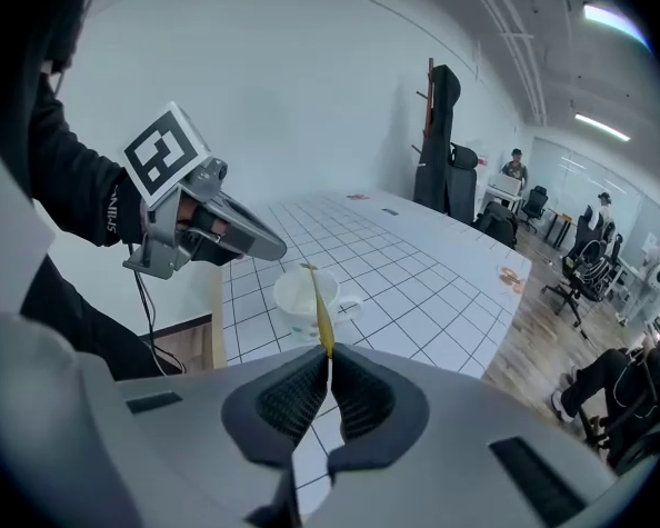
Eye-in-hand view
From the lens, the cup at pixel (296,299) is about 0.279 metres away.
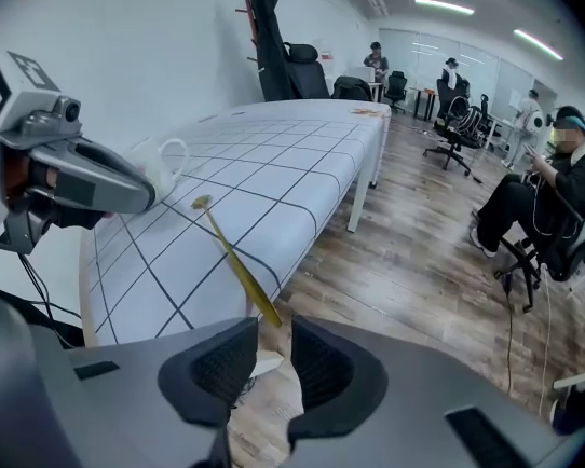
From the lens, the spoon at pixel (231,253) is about 0.125 metres away.
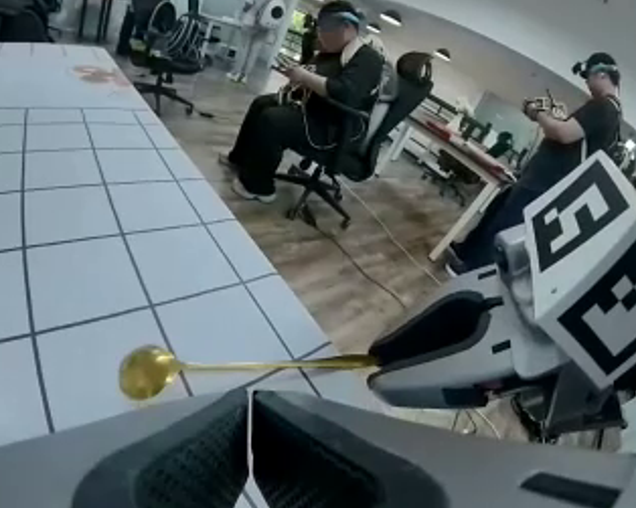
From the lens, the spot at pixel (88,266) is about 0.156 metres away.
